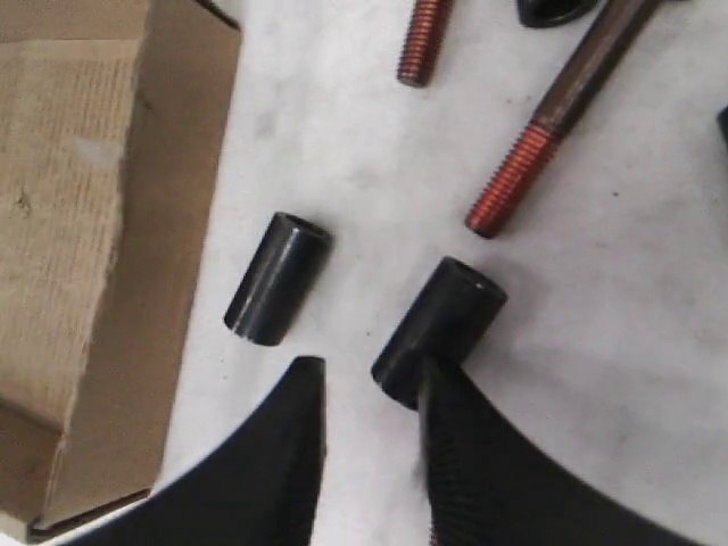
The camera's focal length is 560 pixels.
Operator: Okay, the spot at pixel 507,430 versus the spot at pixel 279,294: which one's closer to the camera?
Robot: The spot at pixel 507,430.
Operator: Okay, the spot at pixel 5,378 versus the spot at pixel 603,484: which one's closer to the camera?
Robot: The spot at pixel 603,484.
Operator: Okay, the spot at pixel 265,324 versus the spot at pixel 708,462: which one's closer to the camera?
Robot: The spot at pixel 708,462.
Operator: Need depth of the spot at pixel 538,253 from the camera. (Unit: m)
Robot: ~0.132 m.
Operator: The spot at pixel 538,253 is how far from the spot at pixel 279,294 (m)?
Robot: ~0.066 m.
